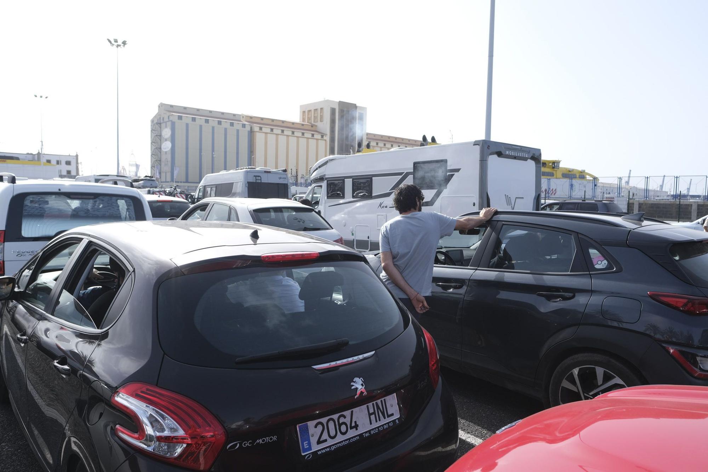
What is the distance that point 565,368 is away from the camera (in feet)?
11.3

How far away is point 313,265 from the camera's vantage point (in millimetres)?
2281

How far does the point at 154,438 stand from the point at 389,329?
1.09 m

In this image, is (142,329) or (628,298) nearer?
(142,329)

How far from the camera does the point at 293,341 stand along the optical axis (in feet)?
6.43

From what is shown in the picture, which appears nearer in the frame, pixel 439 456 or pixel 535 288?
pixel 439 456

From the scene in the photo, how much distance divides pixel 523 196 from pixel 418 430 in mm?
9619

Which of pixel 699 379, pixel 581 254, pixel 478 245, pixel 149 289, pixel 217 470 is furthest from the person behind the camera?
pixel 478 245

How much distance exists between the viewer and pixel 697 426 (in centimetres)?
154

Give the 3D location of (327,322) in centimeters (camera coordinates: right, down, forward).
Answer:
(-12, 38, 213)

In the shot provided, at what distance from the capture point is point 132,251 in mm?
2238

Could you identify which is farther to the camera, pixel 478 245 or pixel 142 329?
pixel 478 245

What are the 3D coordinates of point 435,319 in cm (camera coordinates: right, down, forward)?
(72, 74, 434)

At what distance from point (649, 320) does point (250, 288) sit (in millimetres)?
2504

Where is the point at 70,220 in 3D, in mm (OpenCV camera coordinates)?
(-3314, -176, 5727)

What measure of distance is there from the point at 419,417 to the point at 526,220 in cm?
235

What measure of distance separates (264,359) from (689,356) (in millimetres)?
2573

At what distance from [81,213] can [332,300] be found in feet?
15.8

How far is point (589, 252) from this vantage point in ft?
11.6

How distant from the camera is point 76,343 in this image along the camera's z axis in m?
2.19

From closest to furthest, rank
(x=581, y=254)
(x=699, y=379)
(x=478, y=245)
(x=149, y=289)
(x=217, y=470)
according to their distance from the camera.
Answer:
(x=217, y=470) → (x=149, y=289) → (x=699, y=379) → (x=581, y=254) → (x=478, y=245)

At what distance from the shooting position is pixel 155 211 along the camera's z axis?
12117mm

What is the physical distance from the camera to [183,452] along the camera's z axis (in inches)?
63.1
